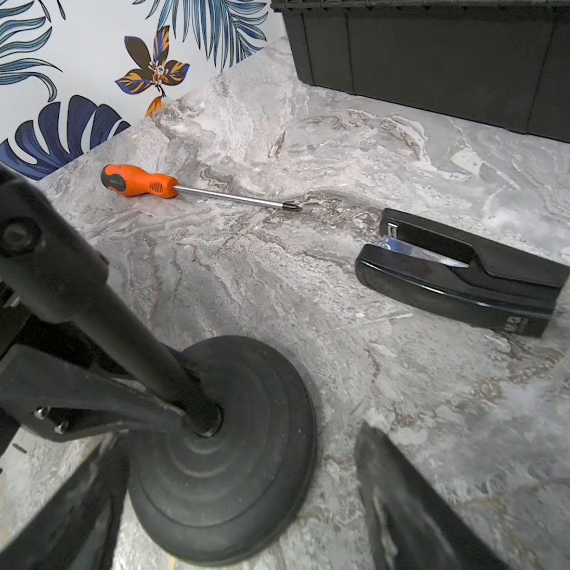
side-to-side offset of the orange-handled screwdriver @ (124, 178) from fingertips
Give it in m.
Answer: 0.144 m left
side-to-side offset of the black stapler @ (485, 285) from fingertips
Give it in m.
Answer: 0.128 m right
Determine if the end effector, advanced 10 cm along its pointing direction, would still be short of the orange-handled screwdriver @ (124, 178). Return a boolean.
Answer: True
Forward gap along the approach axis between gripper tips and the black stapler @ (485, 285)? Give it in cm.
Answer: 10.0 cm
